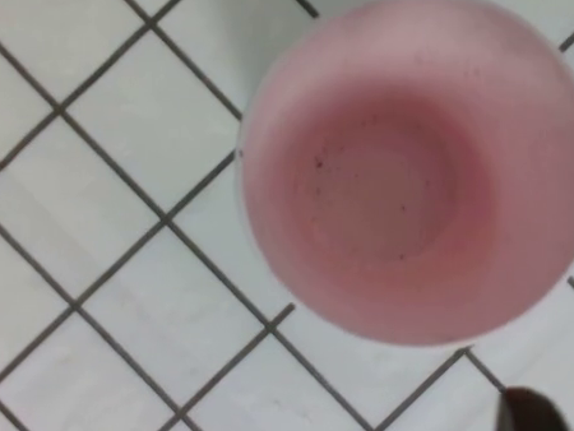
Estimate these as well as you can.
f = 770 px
Query: the depth at the cup located at x=416, y=168? A rough figure will do.
Result: About 28 centimeters
Query: What distance separates point x=87, y=251 from the camera? A rough figure will do.
Result: About 29 centimeters
Query: Point x=69, y=248 — depth? A rough figure will do.
Result: About 29 centimeters
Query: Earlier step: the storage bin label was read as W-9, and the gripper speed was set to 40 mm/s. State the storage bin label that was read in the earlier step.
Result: The storage bin label was read as W-9.
Query: Let me know the depth of point x=139, y=158. A rough figure will do.
Result: About 29 centimeters
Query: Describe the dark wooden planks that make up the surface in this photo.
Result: The surface isn't wooden planks; it is white tiles with dark grout lines.
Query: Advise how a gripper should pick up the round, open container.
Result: Grip it gently by the rim or around its sides, keeping it upright so that anything inside doesn't spill.
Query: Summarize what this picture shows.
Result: A pink, round, open container with small dark specks inside is seen from above on a white tiled surface with dark grout lines, with a blurry dark object at the lower right edge.
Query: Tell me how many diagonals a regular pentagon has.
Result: A regular pentagon has five diagonals.
